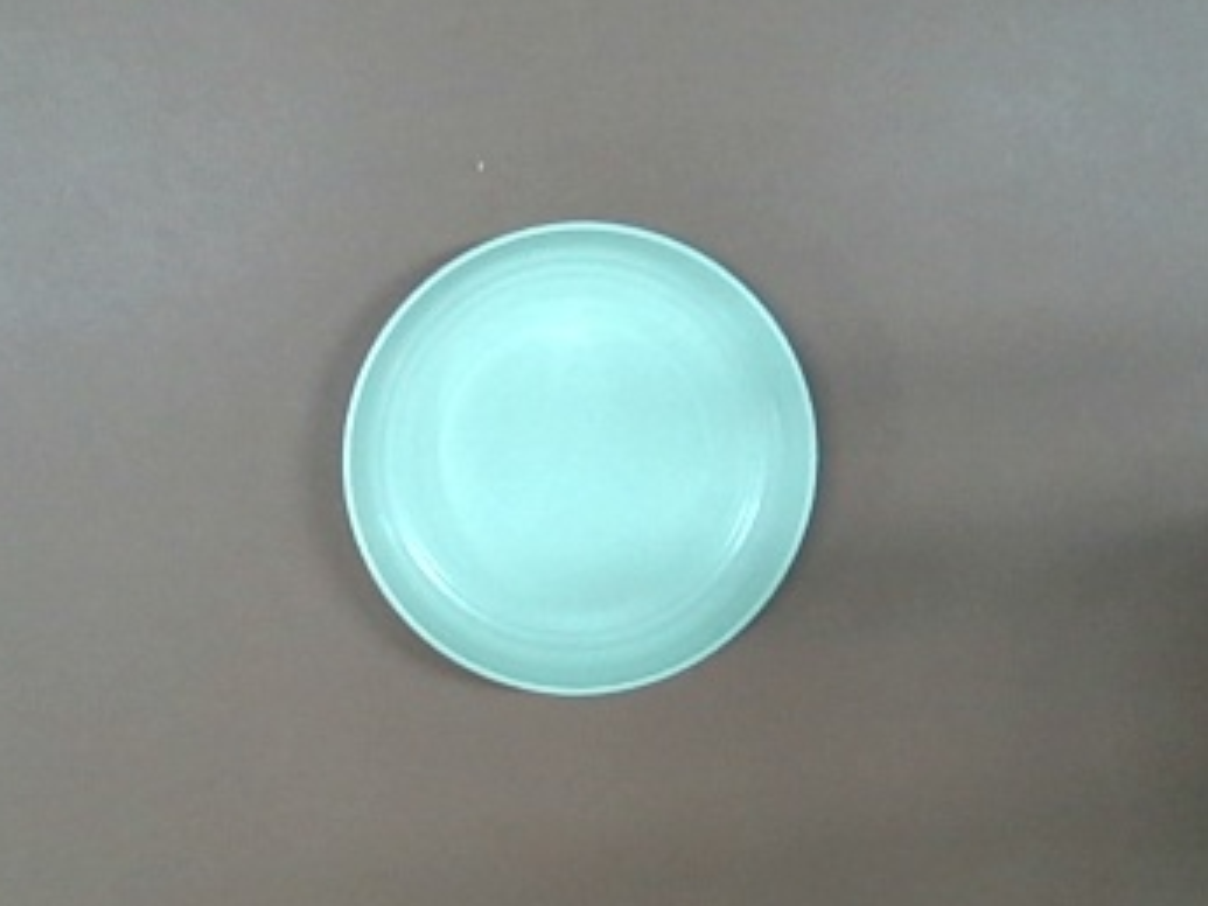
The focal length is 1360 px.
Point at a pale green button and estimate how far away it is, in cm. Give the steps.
Pixel: (579, 435)
Opposite edges: (344, 459), (814, 459)
Apparent size = 814 - 344 = 470 px
Physical size ≈ 18.3 cm
Depth = focal length × physical size / apparent size = 1360 × 18.3 / 470 = 53.0 cm
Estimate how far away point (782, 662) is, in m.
0.557
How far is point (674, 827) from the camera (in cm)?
56.7
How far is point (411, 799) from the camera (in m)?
0.564
